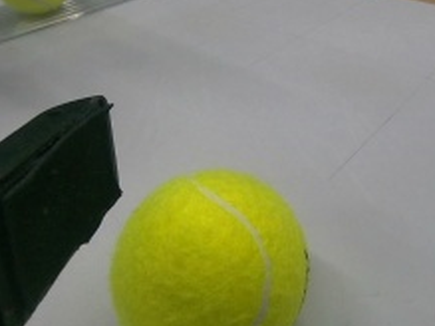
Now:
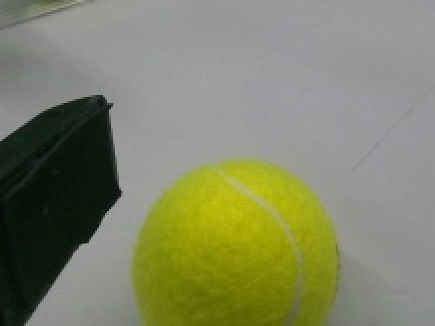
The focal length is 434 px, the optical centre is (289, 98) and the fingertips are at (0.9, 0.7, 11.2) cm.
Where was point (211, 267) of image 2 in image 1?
[182, 271]
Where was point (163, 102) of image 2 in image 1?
[148, 115]
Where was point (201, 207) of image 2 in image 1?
[174, 215]
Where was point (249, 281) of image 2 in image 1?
[218, 284]
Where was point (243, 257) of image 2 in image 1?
[212, 261]
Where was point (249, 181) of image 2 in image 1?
[220, 190]
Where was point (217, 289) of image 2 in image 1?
[188, 292]
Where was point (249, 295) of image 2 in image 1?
[218, 297]
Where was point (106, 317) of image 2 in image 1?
[87, 324]
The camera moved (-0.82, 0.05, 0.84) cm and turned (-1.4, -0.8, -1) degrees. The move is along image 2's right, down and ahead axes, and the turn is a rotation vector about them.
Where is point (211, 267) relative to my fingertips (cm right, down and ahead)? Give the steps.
Same point in image 1: (182, 271)
Lens distortion: small
Without the rotation = (182, 271) rotated by (1.4, 0.8, 1) degrees = (186, 256)
Shift in x = 186 - 211 = -25 px
Pixels from centre = 186 - 289 = -103 px
Depth = (focal length * move right - pixels from centre * move ahead) / shift = (434 * (-0.82) - (-103) * 0.84) / (-25) = (-355.88 - (-86.52)) / (-25) = -269.36 / (-25) = 10.8 cm
Right of the camera = (x - centre x) * depth / focal length = (211 - 289) * 10.8 / 434 = -1.9 cm
Down from the camera = (y - centre y) * depth / focal length = (267 - 98) * 10.8 / 434 = 4.2 cm
Offset = (right, down, depth) - fingertips = (-1.9, 4.2, 10.8) - (0.9, 0.7, 11.2) = (-2.8, 3.5, -0.4) cm
Between the fingers? no
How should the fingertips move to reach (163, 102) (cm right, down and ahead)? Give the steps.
Same point in image 1: (148, 115)
Lens distortion: small
Without the rotation = (148, 115) rotated by (1.4, 0.8, 1) degrees = (155, 102)
Shift in x = 155 - 163 = -8 px, too small to triangulate
Estimated depth ≈ 27.4 cm
Right of the camera = (x - centre x) * depth / focal length = (163 - 289) * 27.4 / 434 = -8.0 cm
Down from the camera = (y - centre y) * depth / focal length = (102 - 98) * 27.4 / 434 = 0.3 cm
Offset = (right, down, depth) - fingertips = (-8.0, 0.3, 27.4) - (0.9, 0.7, 11.2) = (-8.9, -0.4, 16.2) cm
Between the fingers? no
